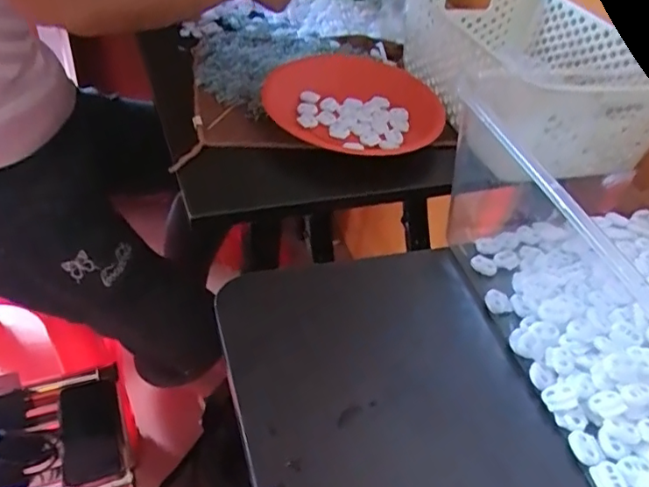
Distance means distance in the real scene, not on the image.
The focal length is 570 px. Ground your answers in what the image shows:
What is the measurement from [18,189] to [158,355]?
0.318m

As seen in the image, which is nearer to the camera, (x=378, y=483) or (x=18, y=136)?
(x=378, y=483)

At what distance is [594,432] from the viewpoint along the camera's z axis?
36.4cm

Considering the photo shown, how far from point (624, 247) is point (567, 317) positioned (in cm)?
11.9

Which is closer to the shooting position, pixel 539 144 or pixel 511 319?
pixel 511 319

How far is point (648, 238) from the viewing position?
514mm

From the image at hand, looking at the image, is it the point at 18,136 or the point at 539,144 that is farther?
the point at 18,136

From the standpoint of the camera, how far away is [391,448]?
13.85 inches

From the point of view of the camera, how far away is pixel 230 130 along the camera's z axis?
26.13 inches

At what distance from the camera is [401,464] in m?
0.344

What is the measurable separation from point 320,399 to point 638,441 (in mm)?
202

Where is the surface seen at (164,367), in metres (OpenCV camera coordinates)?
(-0.250, 0.194, 0.889)

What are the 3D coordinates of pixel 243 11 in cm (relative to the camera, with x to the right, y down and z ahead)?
(-13.1, -37.6, 92.4)

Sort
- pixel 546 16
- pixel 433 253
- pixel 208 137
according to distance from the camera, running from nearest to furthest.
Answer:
1. pixel 433 253
2. pixel 208 137
3. pixel 546 16

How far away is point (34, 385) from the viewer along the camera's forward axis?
2.815 feet

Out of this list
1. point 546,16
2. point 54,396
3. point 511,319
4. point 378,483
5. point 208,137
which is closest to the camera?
point 378,483

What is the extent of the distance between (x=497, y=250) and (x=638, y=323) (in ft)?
0.413

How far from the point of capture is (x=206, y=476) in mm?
821

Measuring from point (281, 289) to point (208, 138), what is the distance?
288 mm

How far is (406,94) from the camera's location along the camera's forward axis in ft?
2.286

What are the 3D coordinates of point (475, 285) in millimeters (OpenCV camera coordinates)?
(124, 34, 467)

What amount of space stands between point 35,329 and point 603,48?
1232 millimetres

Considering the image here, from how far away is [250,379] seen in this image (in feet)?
1.206
